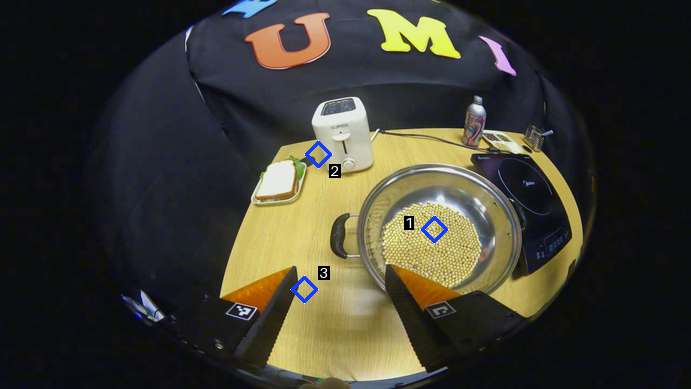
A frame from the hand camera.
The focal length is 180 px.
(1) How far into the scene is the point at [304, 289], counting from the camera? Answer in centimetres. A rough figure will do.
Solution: about 24 cm
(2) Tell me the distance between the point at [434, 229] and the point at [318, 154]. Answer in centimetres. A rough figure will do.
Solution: about 41 cm
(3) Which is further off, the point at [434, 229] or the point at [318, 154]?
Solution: the point at [318, 154]
